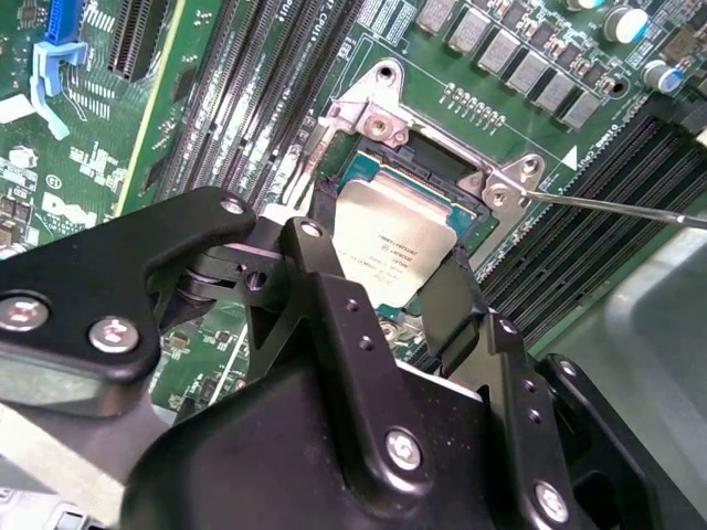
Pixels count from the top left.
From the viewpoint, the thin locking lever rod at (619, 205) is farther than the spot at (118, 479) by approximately 57 millimetres.
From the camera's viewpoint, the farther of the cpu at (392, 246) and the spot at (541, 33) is the cpu at (392, 246).
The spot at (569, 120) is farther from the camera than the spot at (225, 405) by 65 millimetres.
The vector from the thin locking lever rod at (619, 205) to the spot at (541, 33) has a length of 53 millimetres.
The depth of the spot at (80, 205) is 156 millimetres.
